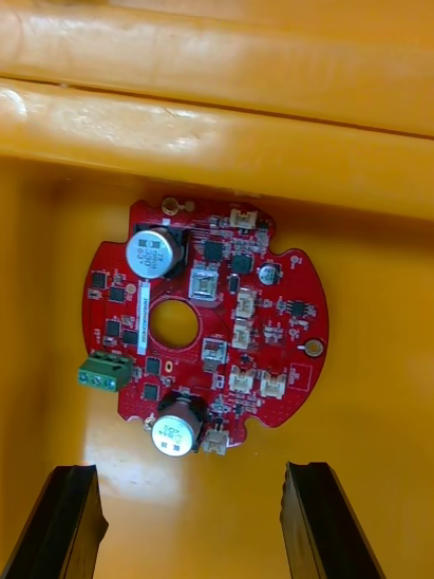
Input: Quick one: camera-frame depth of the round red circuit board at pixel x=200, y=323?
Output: Approximately 5.9 in.
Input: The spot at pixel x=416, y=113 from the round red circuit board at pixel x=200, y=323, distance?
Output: It comes to 3.7 in.
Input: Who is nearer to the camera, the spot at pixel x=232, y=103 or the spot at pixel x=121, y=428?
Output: The spot at pixel x=232, y=103 is closer to the camera.
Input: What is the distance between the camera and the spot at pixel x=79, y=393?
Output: 6.6 in from the camera.
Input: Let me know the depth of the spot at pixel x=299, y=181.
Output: Looks like 3.3 in.
